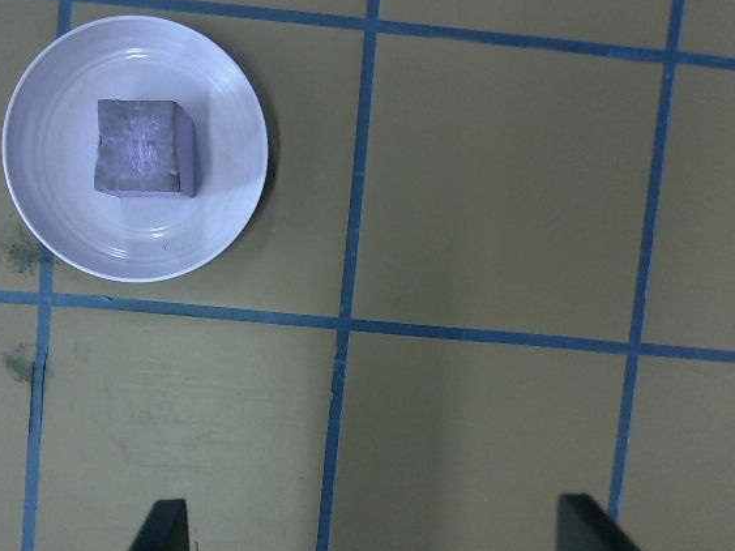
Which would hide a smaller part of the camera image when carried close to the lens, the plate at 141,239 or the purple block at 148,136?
The purple block

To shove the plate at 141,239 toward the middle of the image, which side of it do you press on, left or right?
Left

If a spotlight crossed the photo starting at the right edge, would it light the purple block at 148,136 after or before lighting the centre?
After

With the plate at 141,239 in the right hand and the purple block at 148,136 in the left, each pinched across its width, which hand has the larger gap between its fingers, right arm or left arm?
Right arm

